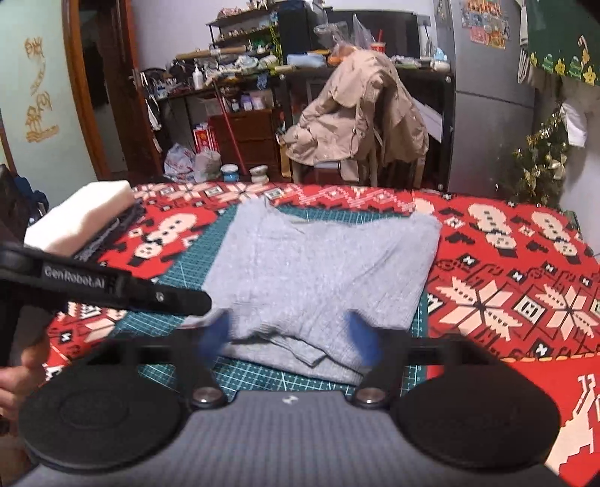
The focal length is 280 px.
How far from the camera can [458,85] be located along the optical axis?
1021 mm

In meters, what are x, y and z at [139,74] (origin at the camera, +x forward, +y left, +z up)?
(1.600, 1.150, 1.325)

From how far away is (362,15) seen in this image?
1.30m

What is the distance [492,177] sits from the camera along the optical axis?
3.967 feet

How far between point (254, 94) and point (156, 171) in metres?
1.04

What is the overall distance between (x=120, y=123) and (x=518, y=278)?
324.8cm

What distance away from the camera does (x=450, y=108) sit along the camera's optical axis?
1.14 meters

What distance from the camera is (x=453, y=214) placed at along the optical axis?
36.4cm

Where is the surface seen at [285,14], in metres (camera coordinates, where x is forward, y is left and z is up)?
(1.199, 0.024, 1.356)

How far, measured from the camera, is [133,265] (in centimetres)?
34.9

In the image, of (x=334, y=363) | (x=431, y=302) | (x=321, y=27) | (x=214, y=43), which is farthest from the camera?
(x=214, y=43)

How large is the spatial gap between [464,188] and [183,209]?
4.846ft

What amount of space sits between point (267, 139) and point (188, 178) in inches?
27.97

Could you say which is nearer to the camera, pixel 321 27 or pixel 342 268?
pixel 342 268

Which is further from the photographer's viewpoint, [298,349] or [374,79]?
[374,79]

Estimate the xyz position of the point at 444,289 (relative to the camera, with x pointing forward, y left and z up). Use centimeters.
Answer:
(25.1, -15.9, -4.3)

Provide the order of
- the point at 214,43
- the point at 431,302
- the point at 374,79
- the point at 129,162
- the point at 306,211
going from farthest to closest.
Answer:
the point at 129,162
the point at 214,43
the point at 374,79
the point at 306,211
the point at 431,302

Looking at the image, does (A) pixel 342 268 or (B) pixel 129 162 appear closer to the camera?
(A) pixel 342 268

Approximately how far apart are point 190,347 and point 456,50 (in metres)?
1.55

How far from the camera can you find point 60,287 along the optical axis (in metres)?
0.11

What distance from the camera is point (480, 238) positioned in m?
0.31

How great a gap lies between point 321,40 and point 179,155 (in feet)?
4.61

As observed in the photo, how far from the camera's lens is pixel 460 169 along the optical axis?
4.198 ft
